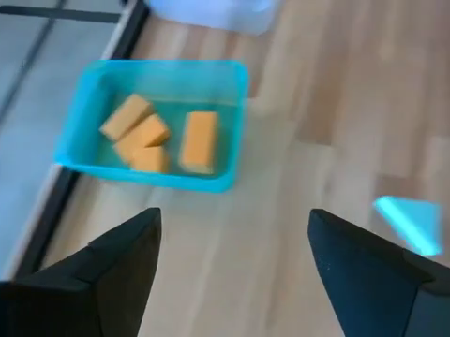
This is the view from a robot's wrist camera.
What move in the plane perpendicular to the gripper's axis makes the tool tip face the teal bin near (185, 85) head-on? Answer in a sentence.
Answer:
Before approaching the teal bin, the arm must first move 4.3 centimetres left and 2.9 centimetres up.
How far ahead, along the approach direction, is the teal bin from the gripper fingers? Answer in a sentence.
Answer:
The forward distance from the fingertips along the gripper's axis to the teal bin is 26.4 centimetres.
